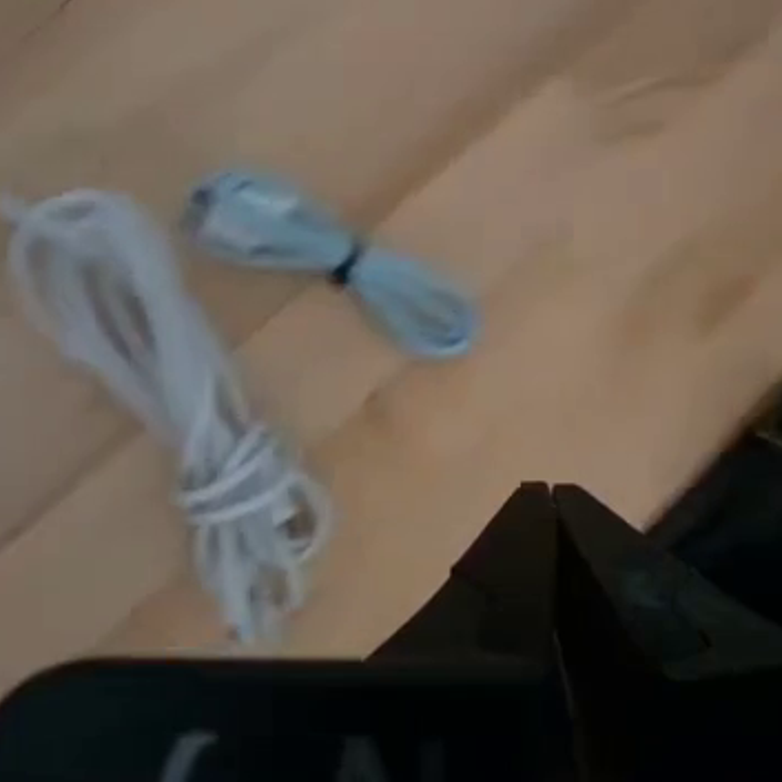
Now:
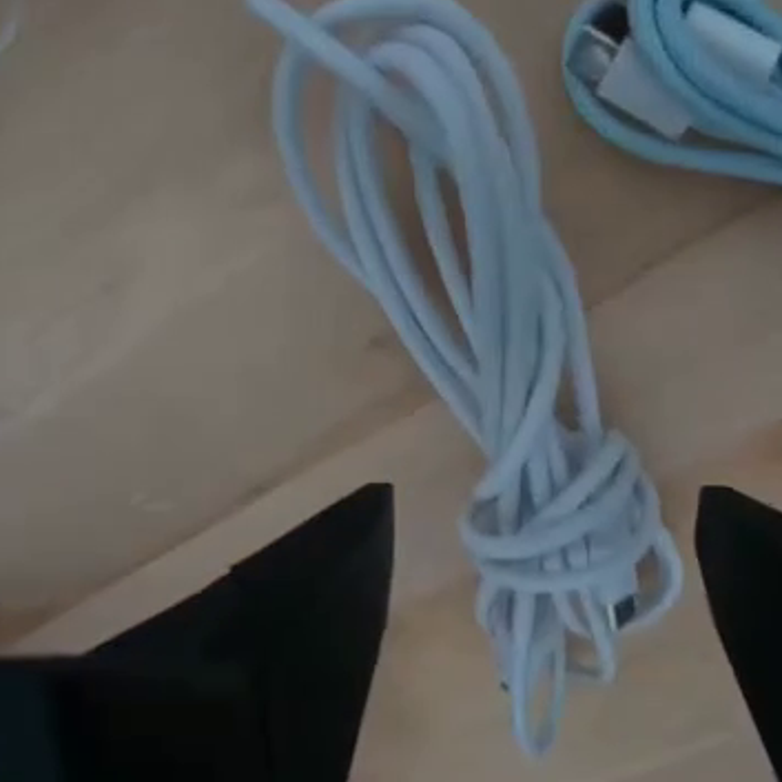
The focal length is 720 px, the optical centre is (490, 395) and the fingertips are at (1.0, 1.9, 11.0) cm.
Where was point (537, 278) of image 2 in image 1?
[195, 337]
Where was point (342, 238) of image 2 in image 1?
[65, 337]
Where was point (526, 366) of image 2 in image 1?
[196, 387]
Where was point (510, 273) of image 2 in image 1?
[176, 328]
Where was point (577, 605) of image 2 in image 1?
[259, 529]
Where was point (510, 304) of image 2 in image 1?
[181, 353]
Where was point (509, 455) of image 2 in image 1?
[196, 434]
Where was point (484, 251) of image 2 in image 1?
[158, 319]
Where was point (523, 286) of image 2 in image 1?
[187, 342]
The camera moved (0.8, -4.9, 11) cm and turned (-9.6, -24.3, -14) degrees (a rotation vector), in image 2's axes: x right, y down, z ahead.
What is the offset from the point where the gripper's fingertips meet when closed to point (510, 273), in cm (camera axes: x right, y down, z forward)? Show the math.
Same point in image 1: (176, 328)
Lens distortion: small
With the camera's turn undone = (176, 328) rotated by (9.6, 24.3, 14) degrees = (531, 178)
Parallax in y = 178 - 273 = -95 px
Pixels from centre = 178 - 395 = -217 px
Depth = (focal length * move down - pixels from centre * move ahead) / parallax = (720 * (-4.9) - (-217) * 11) / (-95) = (-3528 - (-2387)) / (-95) = -1141 / (-95) = 12.0 cm
Right of the camera = (x - centre x) * depth / focal length = (510 - 490) * 12.0 / 720 = 0.3 cm
Down from the camera = (y - centre y) * depth / focal length = (273 - 395) * 12.0 / 720 = -2.0 cm
Offset = (right, down, depth) - fingertips = (0.3, -2.0, 12.0) - (1.0, 1.9, 11.0) = (-0.7, -3.9, 1.0) cm
Between the fingers? no
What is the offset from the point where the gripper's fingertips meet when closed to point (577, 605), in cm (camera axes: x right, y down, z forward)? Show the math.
Same point in image 1: (259, 529)
Lens distortion: small
With the camera's turn undone = (259, 529) rotated by (9.6, 24.3, 14) degrees = (561, 383)
Parallax in y = 383 - 605 = -222 px
Pixels from centre = 383 - 395 = -12 px
Depth = (focal length * move down - pixels from centre * move ahead) / parallax = (720 * (-4.9) - (-12) * 11) / (-222) = (-3528 - (-132)) / (-222) = -3396 / (-222) = 15.3 cm
Right of the camera = (x - centre x) * depth / focal length = (577 - 490) * 15.3 / 720 = 1.8 cm
Down from the camera = (y - centre y) * depth / focal length = (605 - 395) * 15.3 / 720 = 4.5 cm
Offset = (right, down, depth) - fingertips = (1.8, 4.5, 15.3) - (1.0, 1.9, 11.0) = (0.8, 2.6, 4.3) cm
Between the fingers? no
